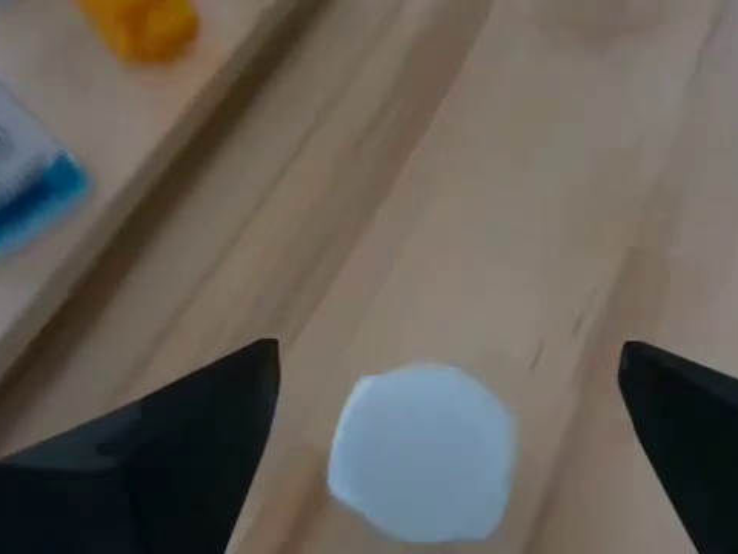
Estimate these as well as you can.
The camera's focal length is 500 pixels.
In this image, the blue-labelled white bottle at (3, 182) sits on the gripper's left.
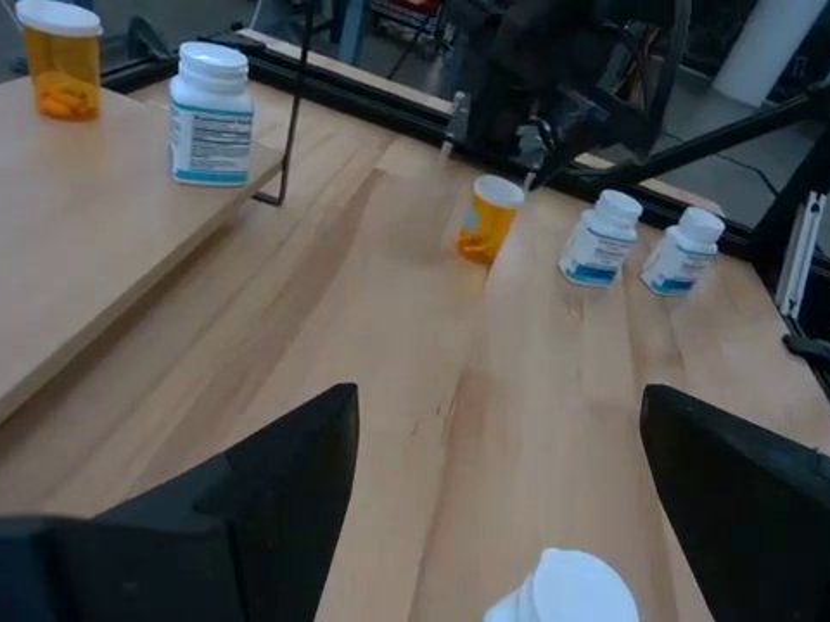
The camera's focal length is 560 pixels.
In this image, the small orange bottle at (61, 25) sits on the gripper's left.
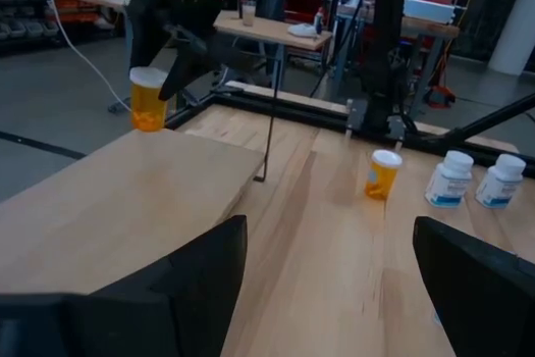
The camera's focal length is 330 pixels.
In this image, the white medicine bottle at (452, 176) sits on the gripper's right.
